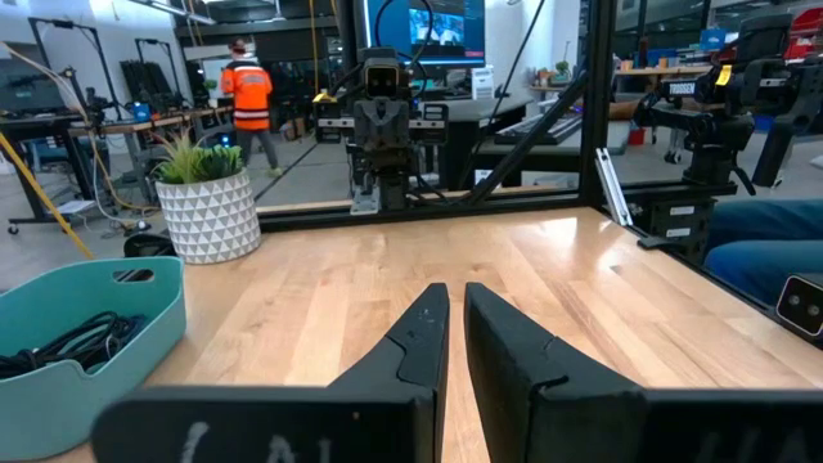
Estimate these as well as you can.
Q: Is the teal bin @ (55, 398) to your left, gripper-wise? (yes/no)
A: Yes.
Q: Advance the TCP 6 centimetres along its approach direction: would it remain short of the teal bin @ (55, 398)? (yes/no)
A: Yes.
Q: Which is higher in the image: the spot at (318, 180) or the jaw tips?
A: The spot at (318, 180).
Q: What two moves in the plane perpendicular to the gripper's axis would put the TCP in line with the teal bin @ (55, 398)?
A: Left: 25.5 centimetres / down: 14.5 centimetres.
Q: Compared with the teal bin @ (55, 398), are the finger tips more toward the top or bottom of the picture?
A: Top.
